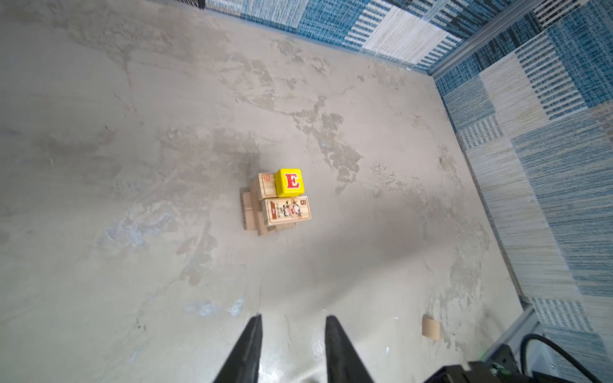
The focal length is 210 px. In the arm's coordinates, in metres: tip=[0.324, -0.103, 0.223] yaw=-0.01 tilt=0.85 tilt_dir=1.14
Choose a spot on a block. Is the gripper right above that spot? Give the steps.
Block: pixel (288, 177)
Where the gripper would land: (221, 273)
Offset right in the picture: about 0.055 m
Offset up in the picture: about 0.104 m
Picture right, in the arm's axes = (cos(yaw), sin(yaw)) = (cos(-0.01), sin(-0.01)) = (1.000, -0.010)
Picture up, in the arm's axes = (-sin(yaw), cos(yaw)) = (0.010, 1.000)
Move = offset right * picture right + offset up * picture up = 0.055 * (1.000, -0.010) + 0.104 * (0.010, 1.000) = (0.056, 0.103) m
New position = tip + move = (0.324, -0.103) + (0.056, 0.103) = (0.380, 0.000) m
Distance to move = sqrt(0.056^2 + 0.103^2) = 0.117 m
Lined up (within 0.02 m)? 0.117 >= 0.02, so no
